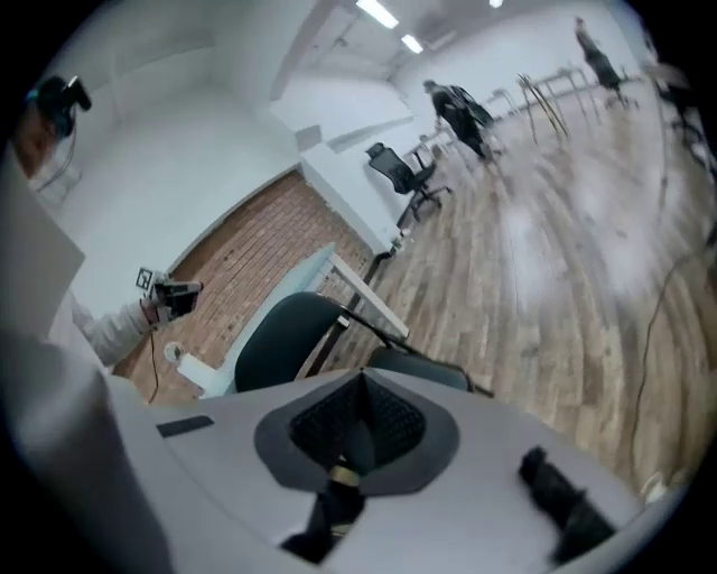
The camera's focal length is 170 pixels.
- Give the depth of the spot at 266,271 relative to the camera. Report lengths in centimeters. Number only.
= 129.2
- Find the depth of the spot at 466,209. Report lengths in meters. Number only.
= 1.538
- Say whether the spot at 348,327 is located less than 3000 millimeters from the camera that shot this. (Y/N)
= Y
